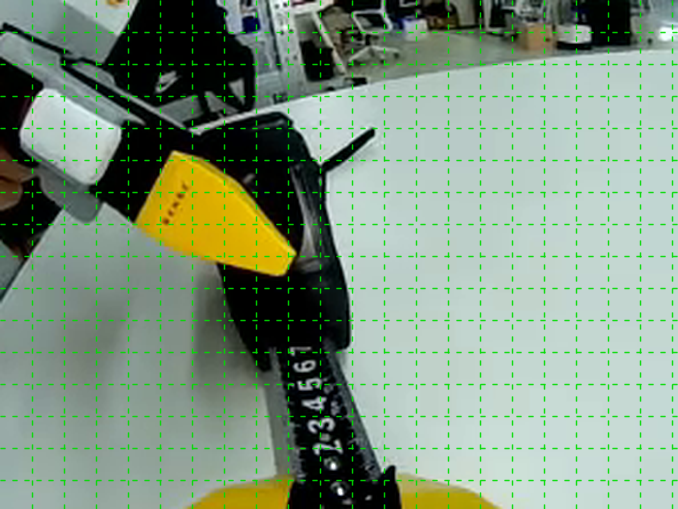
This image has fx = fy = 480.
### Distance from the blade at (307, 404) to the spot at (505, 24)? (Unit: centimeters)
514.8cm

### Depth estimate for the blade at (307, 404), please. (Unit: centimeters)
14.1cm

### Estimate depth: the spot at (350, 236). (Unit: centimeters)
26.9cm

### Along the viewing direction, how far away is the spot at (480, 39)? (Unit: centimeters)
444.4cm

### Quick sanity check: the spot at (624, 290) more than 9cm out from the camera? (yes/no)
Yes

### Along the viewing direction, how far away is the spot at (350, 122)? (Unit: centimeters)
44.9cm

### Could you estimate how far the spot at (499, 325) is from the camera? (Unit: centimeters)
18.9cm

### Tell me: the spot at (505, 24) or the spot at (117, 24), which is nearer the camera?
The spot at (117, 24)

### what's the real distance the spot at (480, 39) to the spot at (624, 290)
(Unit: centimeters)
496.4cm

